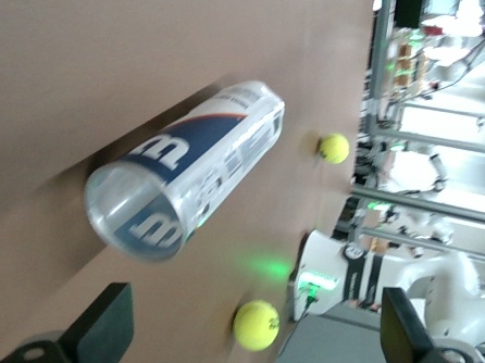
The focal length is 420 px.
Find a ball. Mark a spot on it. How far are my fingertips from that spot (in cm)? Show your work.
Where the fingertips would meet: at (257, 310), depth: about 16.4 cm
Ball: at (257, 323), depth: about 59.7 cm
Forward = object depth - fingertip depth = 59.7 - 16.4 = 43.3 cm
Right of the fingertips: about -2.8 cm
Down from the fingertips: about 18.2 cm
Distance = sqrt(forward^2 + right^2 + down^2) = sqrt(43.3^2 + (-2.8)^2 + 18.2^2) = 47.1 cm
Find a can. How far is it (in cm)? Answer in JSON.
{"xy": [175, 187], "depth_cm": 26.7}
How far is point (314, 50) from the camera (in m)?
0.77
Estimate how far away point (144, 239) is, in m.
0.30
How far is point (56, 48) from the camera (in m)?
0.24
